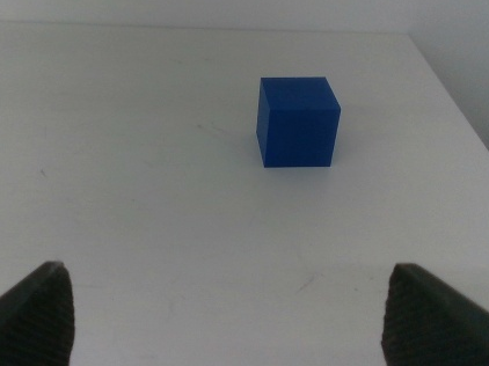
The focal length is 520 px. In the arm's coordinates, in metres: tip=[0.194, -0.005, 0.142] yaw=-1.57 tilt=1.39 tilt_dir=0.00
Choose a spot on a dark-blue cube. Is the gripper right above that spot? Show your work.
Dark-blue cube: pixel (298, 121)
Where the gripper would land: below the image
Error right in the image ≈ 0.062 m
Error up in the image ≈ 0.252 m
Image right, in the arm's axes = (cos(yaw), sin(yaw)) = (cos(-1.57), sin(-1.57)) = (0.001, -1.000)
Image up, in the arm's axes = (-sin(yaw), cos(yaw)) = (1.000, 0.001)
Move = error right · image right + error up · image up = 0.062 · (0.001, -1.000) + 0.252 · (1.000, 0.001) = (0.252, -0.062) m
Goal = tip + move = (0.194, -0.005) + (0.252, -0.062) = (0.446, -0.067) m
Distance to move = √(0.252² + (-0.062)²) = 0.260 m
Lined up (within 0.02 m)? 0.260 ≥ 0.02, so no
